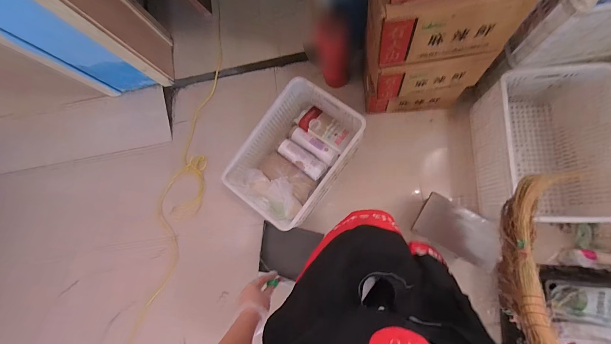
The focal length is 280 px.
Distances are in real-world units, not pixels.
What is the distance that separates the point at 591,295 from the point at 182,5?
6.926 ft

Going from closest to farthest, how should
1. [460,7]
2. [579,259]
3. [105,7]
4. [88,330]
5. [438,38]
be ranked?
1. [460,7]
2. [438,38]
3. [579,259]
4. [105,7]
5. [88,330]

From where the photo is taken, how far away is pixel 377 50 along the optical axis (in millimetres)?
896

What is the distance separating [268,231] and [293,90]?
632 millimetres

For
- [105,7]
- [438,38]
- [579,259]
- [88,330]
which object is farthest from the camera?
[88,330]

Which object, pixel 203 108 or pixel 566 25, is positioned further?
pixel 203 108

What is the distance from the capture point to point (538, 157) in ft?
3.88

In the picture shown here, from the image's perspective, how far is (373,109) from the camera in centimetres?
122.5

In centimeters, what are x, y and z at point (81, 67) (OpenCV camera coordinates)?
(-108.5, -50.3, 135.3)

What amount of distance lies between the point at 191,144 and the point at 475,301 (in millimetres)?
1453

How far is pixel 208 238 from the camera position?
1330 millimetres

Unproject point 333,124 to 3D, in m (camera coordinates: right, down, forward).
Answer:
(0.127, -0.212, 1.251)

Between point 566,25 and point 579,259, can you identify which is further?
point 579,259

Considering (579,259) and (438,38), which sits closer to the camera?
(438,38)

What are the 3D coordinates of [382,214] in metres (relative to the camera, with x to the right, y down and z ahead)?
(0.193, 0.106, 0.696)

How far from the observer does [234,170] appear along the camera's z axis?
111.4cm

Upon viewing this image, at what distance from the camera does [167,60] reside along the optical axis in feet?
4.78

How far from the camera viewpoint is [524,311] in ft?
1.86

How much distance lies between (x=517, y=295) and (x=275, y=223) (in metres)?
0.72

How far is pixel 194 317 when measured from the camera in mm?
1317

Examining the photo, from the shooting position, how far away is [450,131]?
1279mm

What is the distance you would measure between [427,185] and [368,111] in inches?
19.05

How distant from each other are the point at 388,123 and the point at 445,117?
0.25 metres
